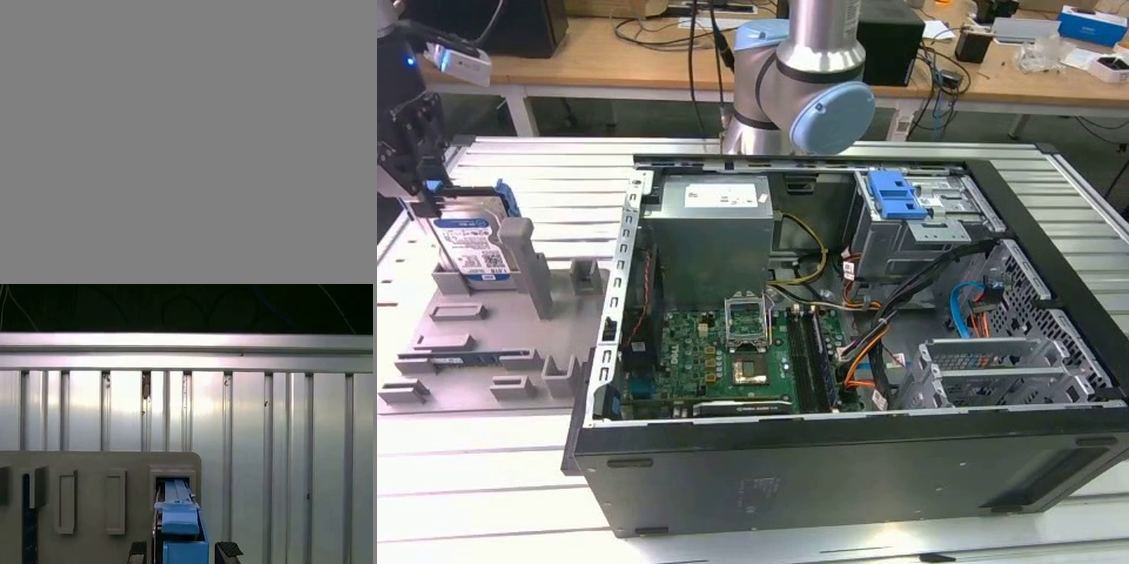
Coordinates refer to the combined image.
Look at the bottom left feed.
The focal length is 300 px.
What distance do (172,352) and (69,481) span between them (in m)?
0.161

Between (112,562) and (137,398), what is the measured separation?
159 millimetres

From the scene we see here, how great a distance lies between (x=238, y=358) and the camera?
305mm

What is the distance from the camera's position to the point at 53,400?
0.953 ft

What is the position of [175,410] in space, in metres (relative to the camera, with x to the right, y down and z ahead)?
(-0.011, -0.013, 0.299)

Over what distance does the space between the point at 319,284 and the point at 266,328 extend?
0.262 meters

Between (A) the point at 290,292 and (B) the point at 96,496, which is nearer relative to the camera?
(B) the point at 96,496

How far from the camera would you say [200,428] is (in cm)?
30.0

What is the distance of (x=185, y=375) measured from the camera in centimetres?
30.5

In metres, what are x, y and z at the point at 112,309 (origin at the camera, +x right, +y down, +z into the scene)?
(-0.275, -0.425, 1.127)

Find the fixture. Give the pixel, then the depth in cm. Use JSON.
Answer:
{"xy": [89, 473], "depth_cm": 28.0}

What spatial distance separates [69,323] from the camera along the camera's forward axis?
3.659 feet

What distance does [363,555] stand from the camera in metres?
0.306

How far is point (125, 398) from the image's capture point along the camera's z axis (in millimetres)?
296

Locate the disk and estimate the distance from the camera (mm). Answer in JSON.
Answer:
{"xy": [180, 494], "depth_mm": 197}

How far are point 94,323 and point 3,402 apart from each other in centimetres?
91.9

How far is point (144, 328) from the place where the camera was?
113.1 centimetres

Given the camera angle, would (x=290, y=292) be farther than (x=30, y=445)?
Yes

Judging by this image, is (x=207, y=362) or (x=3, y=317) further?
(x=3, y=317)
